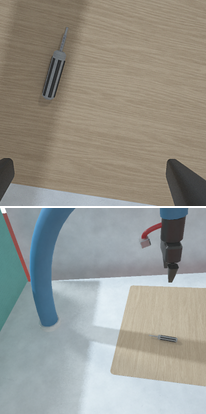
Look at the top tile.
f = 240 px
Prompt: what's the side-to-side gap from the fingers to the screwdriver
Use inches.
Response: 2.6 inches to the left

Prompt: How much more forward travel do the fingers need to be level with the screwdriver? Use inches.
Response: approximately 8.6 inches

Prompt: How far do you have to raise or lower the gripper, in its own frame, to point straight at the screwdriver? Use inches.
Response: 0.2 inches up

